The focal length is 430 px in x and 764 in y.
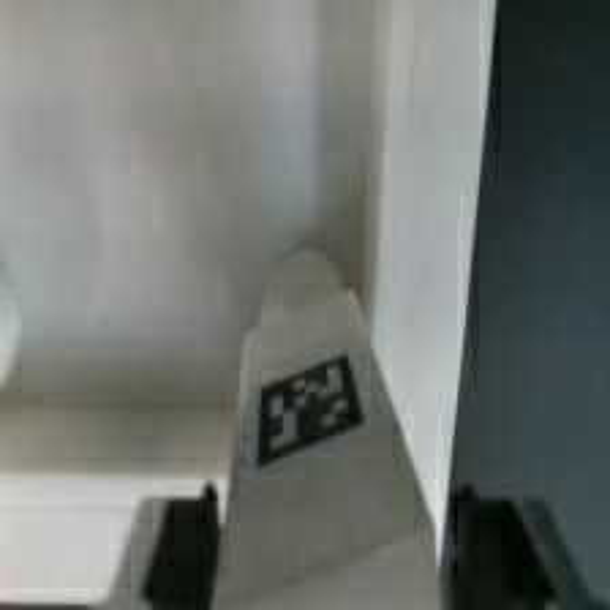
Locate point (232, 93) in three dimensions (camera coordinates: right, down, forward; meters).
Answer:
(-0.025, -0.038, 0.141)

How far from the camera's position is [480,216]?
6.06 inches

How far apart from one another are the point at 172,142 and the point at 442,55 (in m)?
0.086

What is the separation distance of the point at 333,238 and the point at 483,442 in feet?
0.255

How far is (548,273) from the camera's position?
160 millimetres

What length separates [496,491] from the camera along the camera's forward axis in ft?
0.578

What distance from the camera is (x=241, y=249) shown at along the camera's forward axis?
0.150 meters

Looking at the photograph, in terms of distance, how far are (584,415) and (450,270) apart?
87 mm

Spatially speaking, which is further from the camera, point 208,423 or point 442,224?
point 208,423

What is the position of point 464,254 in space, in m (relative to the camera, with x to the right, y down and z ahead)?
(0.045, -0.008, 0.126)

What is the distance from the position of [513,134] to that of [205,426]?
0.122 metres

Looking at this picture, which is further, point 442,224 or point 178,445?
point 178,445

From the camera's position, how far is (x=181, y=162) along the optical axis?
0.472 ft

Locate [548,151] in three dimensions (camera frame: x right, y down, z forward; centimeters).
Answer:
(8.3, -2.9, 15.1)

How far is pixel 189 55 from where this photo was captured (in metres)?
0.138

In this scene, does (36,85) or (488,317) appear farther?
(488,317)

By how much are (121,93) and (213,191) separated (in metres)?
0.033

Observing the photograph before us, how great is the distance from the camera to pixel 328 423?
3.21 inches

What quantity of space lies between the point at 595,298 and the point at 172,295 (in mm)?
156

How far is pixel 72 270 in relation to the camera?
0.149m

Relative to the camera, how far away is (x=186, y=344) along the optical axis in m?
0.156
